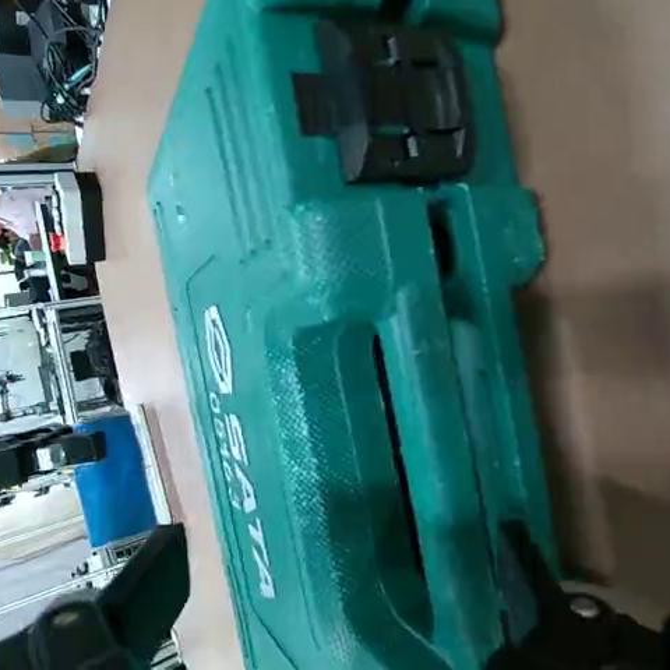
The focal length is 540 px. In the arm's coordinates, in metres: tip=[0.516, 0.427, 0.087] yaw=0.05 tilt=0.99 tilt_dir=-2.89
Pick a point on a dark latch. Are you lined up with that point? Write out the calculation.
Dark latch: at (388, 94)
Where the gripper would land, going straight down: (551, 443)
Gap right in the image ~ -0.019 m
Gap up in the image ~ 0.119 m
Image right, in the arm's axes = (cos(yaw), sin(yaw)) = (cos(0.05), sin(0.05)) = (0.999, 0.050)
Image up, in the arm's axes = (-sin(yaw), cos(yaw)) = (-0.050, 0.999)
Move = gap right * image right + gap up * image up = -0.019 * (0.999, 0.050) + 0.119 * (-0.050, 0.999) = (-0.025, 0.118) m
Target = tip + move = (0.516, 0.427) + (-0.025, 0.118) = (0.491, 0.545) m
Length of the move = sqrt((-0.025)**2 + 0.118**2) = 0.121 m
Lined up (within 0.02 m)? 0.121 >= 0.02, so no
